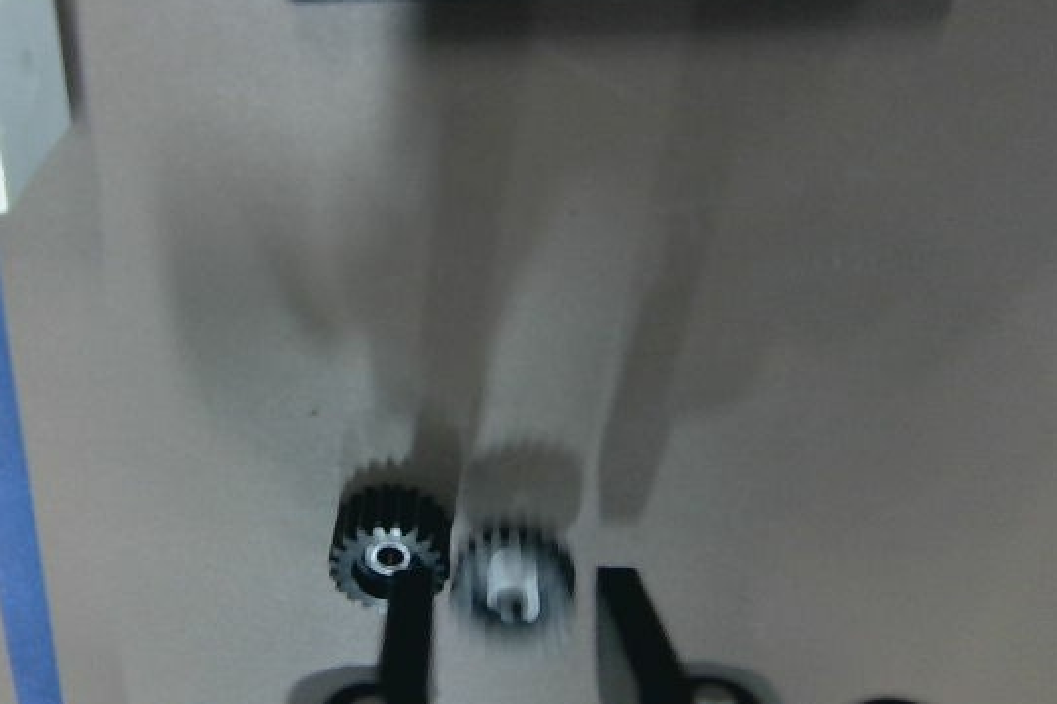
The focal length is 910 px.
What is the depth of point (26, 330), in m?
0.154
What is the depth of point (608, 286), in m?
0.147
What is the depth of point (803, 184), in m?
0.138
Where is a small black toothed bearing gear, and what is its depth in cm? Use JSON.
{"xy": [391, 529], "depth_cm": 16.0}
